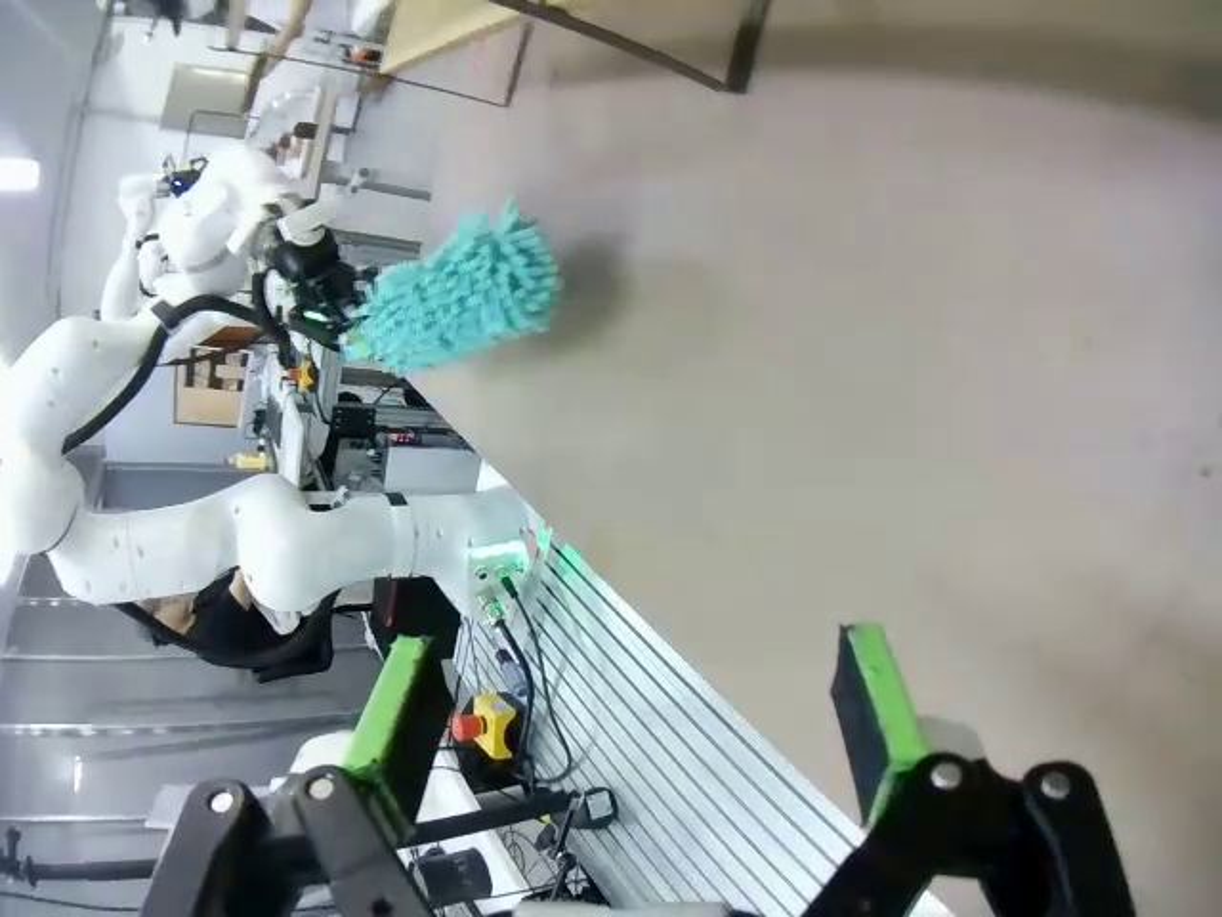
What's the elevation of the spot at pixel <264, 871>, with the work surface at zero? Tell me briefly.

It's 12.5 inches up.

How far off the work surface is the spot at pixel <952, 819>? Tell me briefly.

It's 9.3 inches up.

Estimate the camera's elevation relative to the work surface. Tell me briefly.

It's 12.6 inches up.

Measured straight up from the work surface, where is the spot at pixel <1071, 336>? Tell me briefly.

It's 0.0 inches up.

